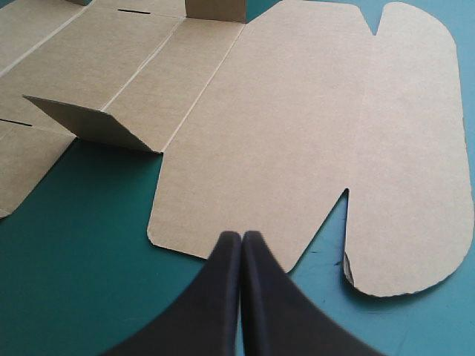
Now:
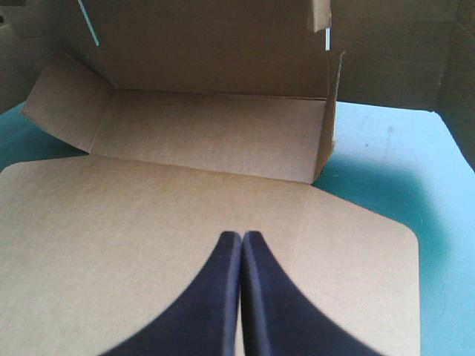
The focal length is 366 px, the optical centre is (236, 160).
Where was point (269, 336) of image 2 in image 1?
on the gripper
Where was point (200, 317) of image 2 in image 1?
on the gripper
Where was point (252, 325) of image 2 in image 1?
on the gripper
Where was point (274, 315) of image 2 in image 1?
on the gripper
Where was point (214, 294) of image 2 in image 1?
on the gripper
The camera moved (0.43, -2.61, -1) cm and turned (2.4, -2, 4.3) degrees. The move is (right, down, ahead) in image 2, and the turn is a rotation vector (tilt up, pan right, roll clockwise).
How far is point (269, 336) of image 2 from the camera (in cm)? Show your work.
In image 1: it moves with the camera, so can't triangulate
Estimated depth ≈ 6.5 cm
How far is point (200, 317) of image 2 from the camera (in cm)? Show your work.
In image 1: it moves with the camera, so can't triangulate
Estimated depth ≈ 7.1 cm
